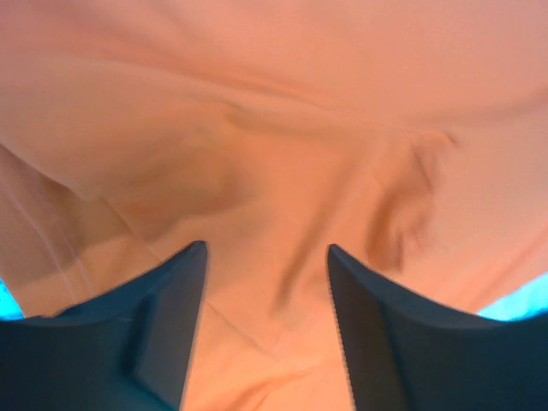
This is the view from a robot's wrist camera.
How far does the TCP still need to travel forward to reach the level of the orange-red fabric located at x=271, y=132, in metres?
0.055m
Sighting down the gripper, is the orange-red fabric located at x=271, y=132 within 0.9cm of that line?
no
